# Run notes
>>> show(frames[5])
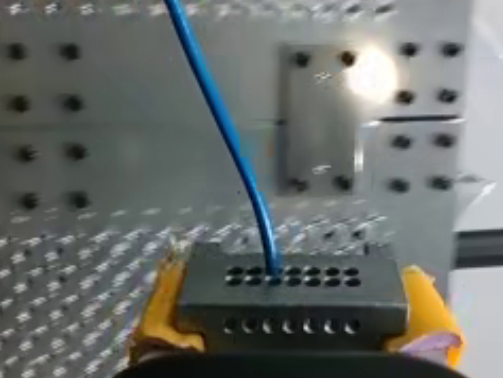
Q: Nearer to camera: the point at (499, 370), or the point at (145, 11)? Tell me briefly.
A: The point at (145, 11) is closer.
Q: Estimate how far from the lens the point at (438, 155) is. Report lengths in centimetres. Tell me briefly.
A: 43.3cm or so.
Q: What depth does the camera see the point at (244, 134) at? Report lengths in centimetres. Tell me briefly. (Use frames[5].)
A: Its depth is about 41.4cm.
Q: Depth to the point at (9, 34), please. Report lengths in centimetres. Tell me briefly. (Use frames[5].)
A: The point at (9, 34) sits about 38.3cm away.
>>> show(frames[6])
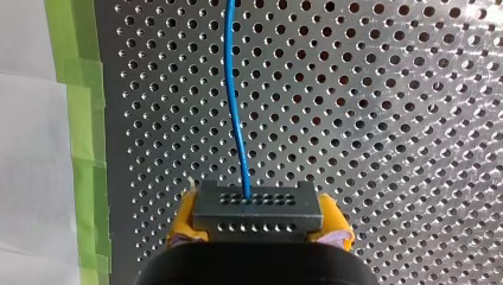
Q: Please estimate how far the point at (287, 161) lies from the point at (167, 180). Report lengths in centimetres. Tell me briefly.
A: Approximately 13.4cm.
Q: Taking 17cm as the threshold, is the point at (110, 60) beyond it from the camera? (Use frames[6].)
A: Yep.
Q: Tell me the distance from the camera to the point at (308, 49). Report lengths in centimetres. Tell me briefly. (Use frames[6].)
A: I'd estimate 31.8cm.
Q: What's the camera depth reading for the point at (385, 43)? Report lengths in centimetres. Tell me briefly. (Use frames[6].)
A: Estimated at 30.7cm.
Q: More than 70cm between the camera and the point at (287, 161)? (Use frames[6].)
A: Nope.
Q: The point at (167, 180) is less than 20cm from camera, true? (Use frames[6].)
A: Nope.
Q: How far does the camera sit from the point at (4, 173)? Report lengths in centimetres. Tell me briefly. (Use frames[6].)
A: Roughly 42.7cm from the viewpoint.
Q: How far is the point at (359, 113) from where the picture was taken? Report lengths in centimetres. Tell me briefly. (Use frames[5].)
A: Its depth is about 41.6cm.
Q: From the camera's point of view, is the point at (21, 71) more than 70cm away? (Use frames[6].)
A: Nope.
